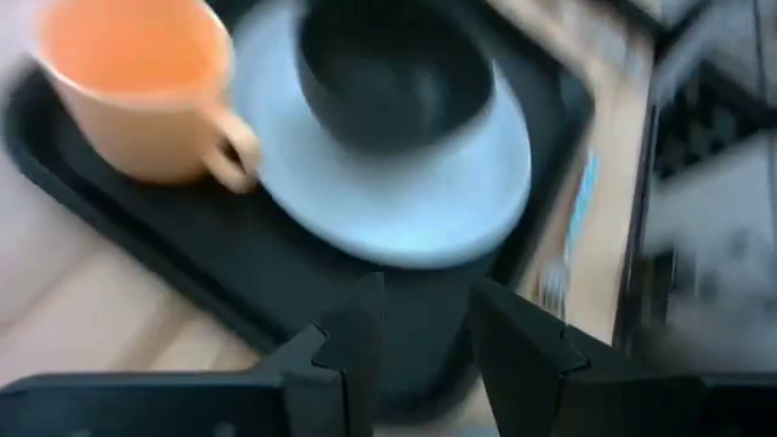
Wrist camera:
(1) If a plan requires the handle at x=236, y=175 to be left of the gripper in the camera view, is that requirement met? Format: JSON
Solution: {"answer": "yes"}
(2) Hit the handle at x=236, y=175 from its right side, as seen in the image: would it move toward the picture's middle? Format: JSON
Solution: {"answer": "no"}
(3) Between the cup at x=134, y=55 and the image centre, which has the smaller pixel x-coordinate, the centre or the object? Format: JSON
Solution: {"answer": "the object"}
